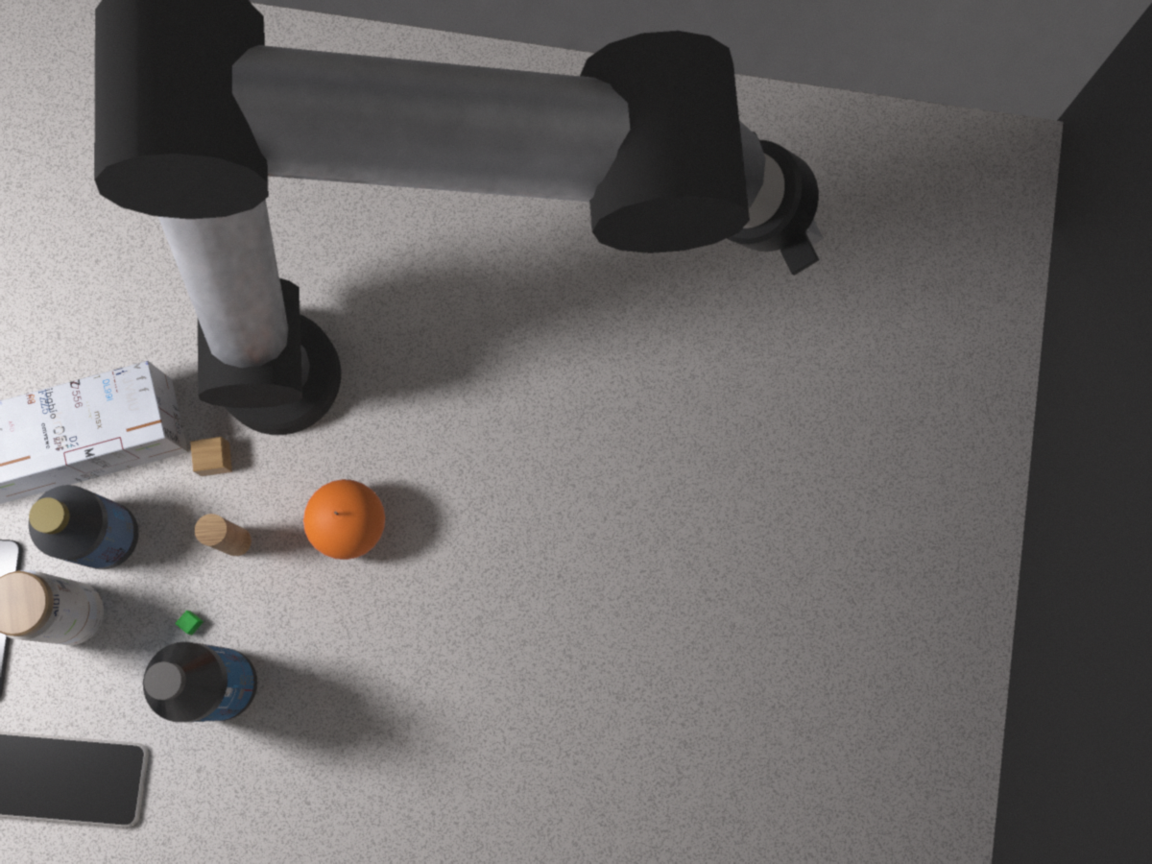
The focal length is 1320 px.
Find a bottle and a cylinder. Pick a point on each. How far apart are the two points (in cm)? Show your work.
Bottle: pixel (199, 683), depth ≈ 109.5 cm
Cylinder: pixel (223, 535), depth ≈ 117.6 cm
Offset across the image ≈ 11.7 cm
Depth offset = 117.6 - 109.5 = 8.1 cm
Straight-line distance = √(offset across the image² + depth offset²) = √(11.7² + 8.1²) = 14.2 cm
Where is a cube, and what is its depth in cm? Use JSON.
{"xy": [189, 622], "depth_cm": 123.2}
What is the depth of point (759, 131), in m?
1.344
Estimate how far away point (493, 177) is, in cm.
73.3
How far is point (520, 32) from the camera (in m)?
2.257
